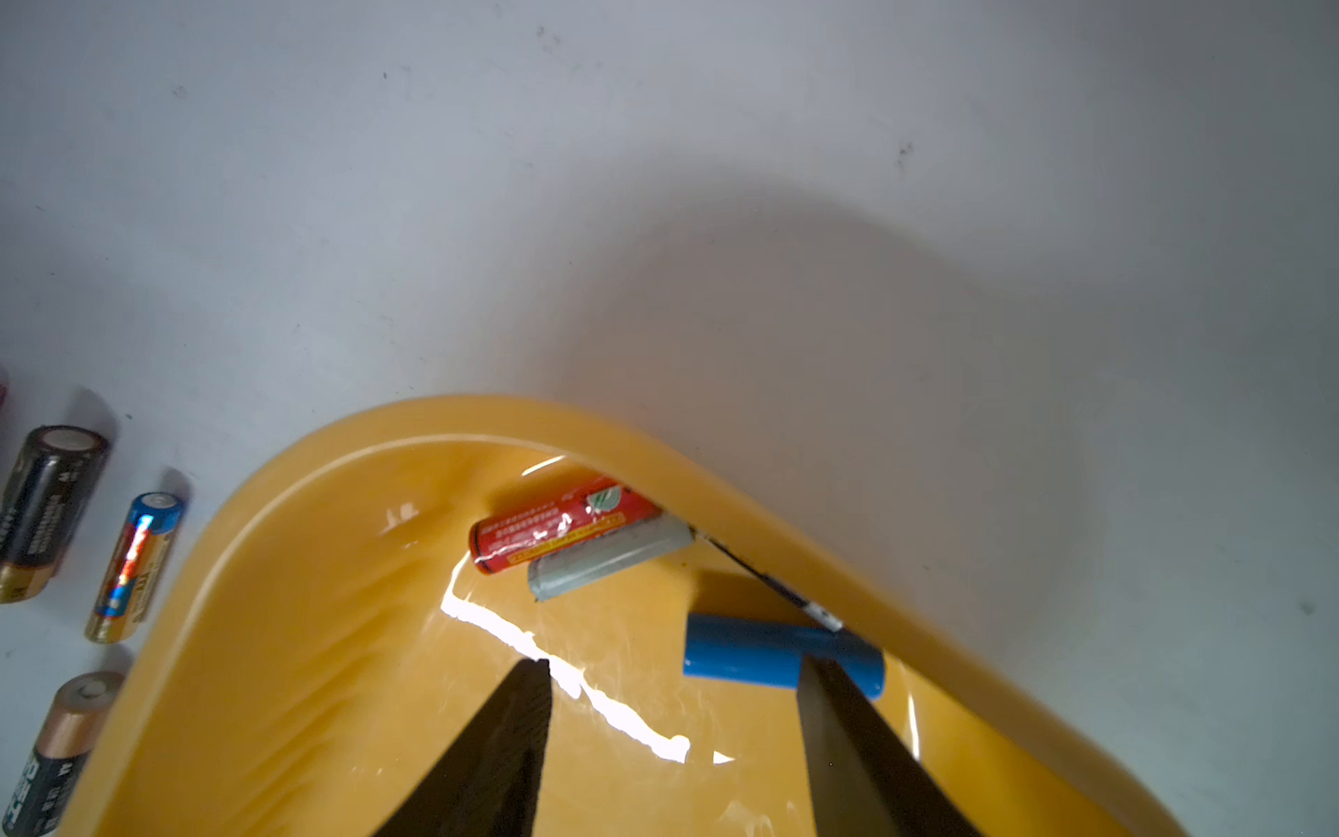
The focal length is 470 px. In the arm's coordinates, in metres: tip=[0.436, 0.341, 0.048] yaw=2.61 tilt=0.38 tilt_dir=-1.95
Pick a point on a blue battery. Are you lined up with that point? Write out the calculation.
Blue battery: at (739, 648)
Spot straight below the gripper: (677, 610)
Offset right in the picture: about 0.016 m
Offset up in the picture: about -0.005 m
Picture right, in the arm's axes = (cos(yaw), sin(yaw)) = (cos(2.61), sin(2.61)) = (-0.862, 0.507)
Picture up, in the arm's axes = (-sin(yaw), cos(yaw)) = (-0.507, -0.862)
Move = offset right * picture right + offset up * picture up = 0.016 * (-0.862, 0.507) + (-0.005) * (-0.507, -0.862) = (-0.011, 0.012) m
Target = tip + move = (0.436, 0.341) + (-0.011, 0.012) = (0.425, 0.353) m
Distance to move = sqrt((-0.011)^2 + 0.012^2) = 0.016 m
Lined up (within 0.02 m)? 0.016 < 0.02, so yes
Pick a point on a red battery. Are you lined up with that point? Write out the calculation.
Red battery: at (561, 525)
Spot straight below the gripper: (677, 610)
Offset right in the picture: about -0.029 m
Offset up in the picture: about 0.024 m
Picture right, in the arm's axes = (cos(yaw), sin(yaw)) = (cos(2.61), sin(2.61)) = (-0.862, 0.507)
Picture up, in the arm's axes = (-sin(yaw), cos(yaw)) = (-0.507, -0.862)
Move = offset right * picture right + offset up * picture up = -0.029 * (-0.862, 0.507) + 0.024 * (-0.507, -0.862) = (0.013, -0.035) m
Target = tip + move = (0.436, 0.341) + (0.013, -0.035) = (0.449, 0.306) m
Distance to move = sqrt(0.013^2 + (-0.035)^2) = 0.037 m
Lined up (within 0.02 m)? 0.037 >= 0.02, so no
